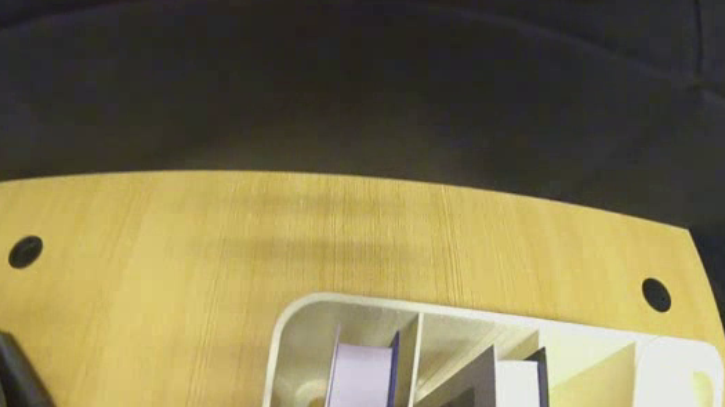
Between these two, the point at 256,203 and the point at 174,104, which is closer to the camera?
the point at 174,104

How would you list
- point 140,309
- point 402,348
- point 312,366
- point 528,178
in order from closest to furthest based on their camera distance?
point 402,348
point 312,366
point 140,309
point 528,178

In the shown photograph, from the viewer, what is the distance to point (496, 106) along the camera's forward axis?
0.428 metres

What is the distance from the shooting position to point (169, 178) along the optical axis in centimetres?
57.3

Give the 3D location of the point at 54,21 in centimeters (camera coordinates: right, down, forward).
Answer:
(-25.8, -21.9, 30.6)

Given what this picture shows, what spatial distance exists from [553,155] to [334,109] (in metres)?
0.250

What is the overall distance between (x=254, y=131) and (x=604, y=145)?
0.391 metres

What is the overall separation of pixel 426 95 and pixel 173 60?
0.239 metres

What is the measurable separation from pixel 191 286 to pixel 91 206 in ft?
0.745

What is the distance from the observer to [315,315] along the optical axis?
26.2 centimetres

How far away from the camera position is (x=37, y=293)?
43.6 centimetres

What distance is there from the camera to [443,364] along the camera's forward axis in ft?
1.050

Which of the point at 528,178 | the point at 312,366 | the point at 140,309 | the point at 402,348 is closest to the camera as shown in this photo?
the point at 402,348

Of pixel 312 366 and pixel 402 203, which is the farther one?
pixel 402 203

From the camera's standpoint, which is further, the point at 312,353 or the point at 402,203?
the point at 402,203

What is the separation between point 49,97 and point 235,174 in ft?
0.891

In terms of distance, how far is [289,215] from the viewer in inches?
20.99

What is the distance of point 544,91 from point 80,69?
17.62 inches

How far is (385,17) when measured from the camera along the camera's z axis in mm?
338

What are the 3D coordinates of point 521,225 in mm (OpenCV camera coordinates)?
(203, 22, 549)

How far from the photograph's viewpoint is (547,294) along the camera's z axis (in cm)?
48.2

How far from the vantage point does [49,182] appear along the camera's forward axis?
1.867 ft

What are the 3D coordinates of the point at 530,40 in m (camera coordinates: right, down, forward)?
(0.145, -0.168, 0.342)
